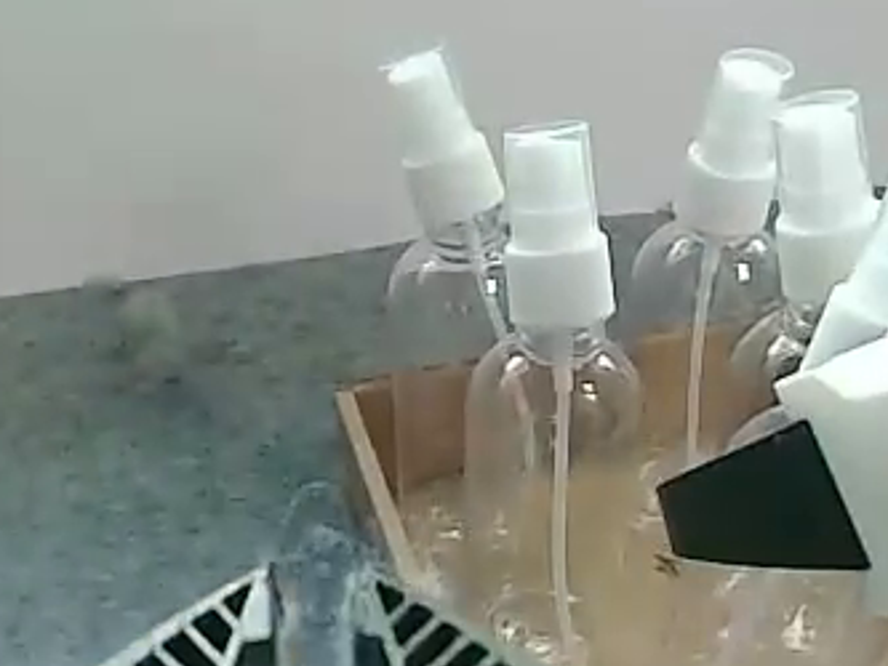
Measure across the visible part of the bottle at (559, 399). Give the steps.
Physical size ~ 4.0 cm
Endpoints: (467, 397), (640, 402)
Size in the image = sqrt((640 - 467)**2 + (402 - 397)**2) = 173 px
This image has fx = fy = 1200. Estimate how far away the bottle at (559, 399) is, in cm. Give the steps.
Depth = focal length * physical size / size in the image = 1200 * 4.0 / 173 = 27.7 cm
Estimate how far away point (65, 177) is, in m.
0.472
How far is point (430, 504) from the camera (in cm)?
37.2
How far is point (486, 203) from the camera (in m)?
0.299
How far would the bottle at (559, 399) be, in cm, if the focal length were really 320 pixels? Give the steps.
Depth = focal length * physical size / size in the image = 320 * 4.0 / 173 = 7.4 cm
